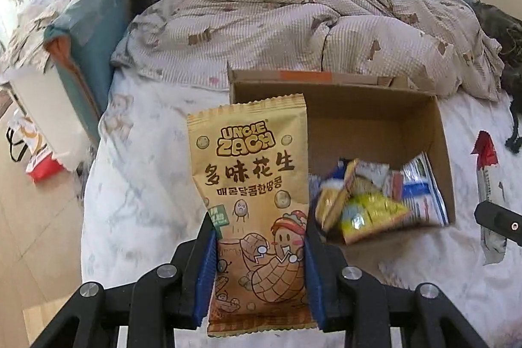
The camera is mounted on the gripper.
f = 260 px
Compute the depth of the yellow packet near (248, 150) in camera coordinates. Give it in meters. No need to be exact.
It's 0.12 m away.
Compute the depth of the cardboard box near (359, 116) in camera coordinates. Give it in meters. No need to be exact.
It's 0.38 m away.
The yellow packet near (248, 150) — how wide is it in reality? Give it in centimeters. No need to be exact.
Probably around 4 cm.
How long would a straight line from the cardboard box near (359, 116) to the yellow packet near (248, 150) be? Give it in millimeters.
Estimated: 317 mm.
